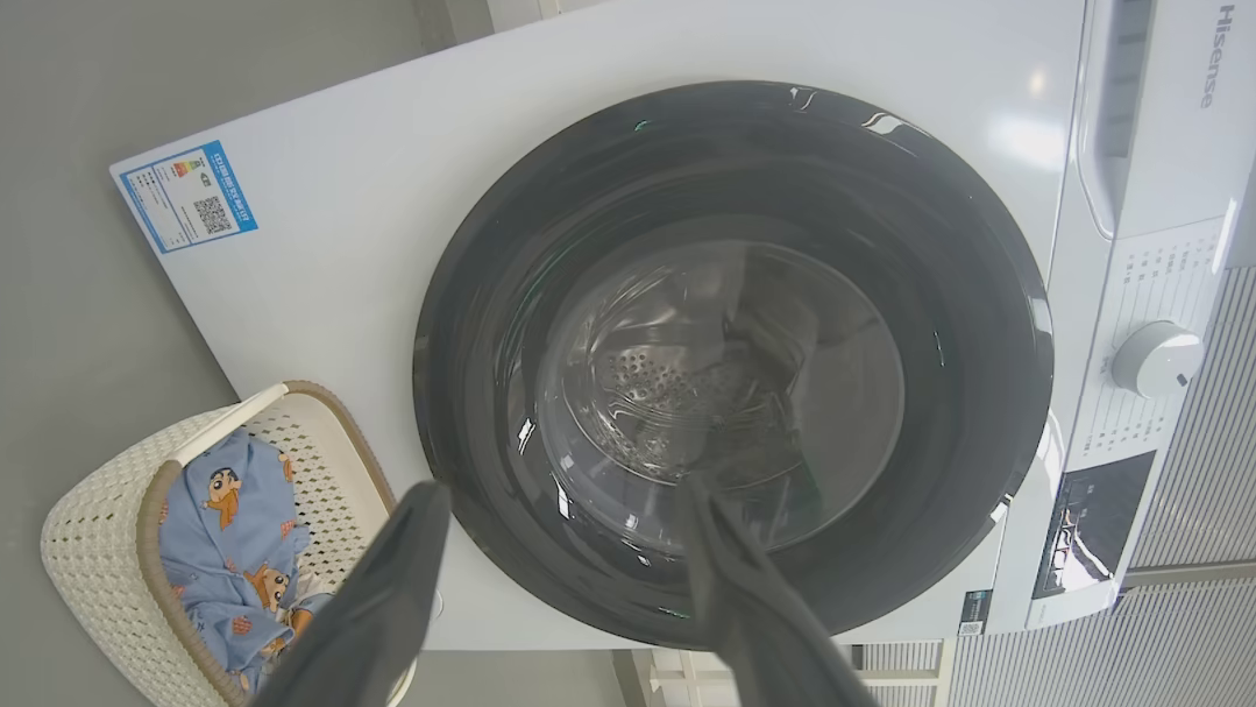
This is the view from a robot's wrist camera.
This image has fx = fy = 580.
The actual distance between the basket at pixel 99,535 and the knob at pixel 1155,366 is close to 0.712 m.
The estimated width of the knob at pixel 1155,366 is 0.053 m.
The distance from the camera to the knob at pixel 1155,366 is 0.390 m.
